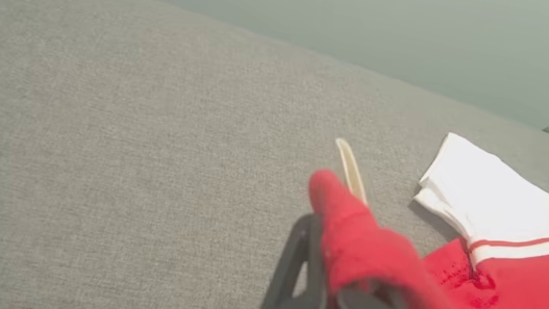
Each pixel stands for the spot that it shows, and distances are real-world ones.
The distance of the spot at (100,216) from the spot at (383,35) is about 60.7cm.
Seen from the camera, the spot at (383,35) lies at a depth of 76.0cm.
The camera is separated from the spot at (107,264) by 22.7cm.
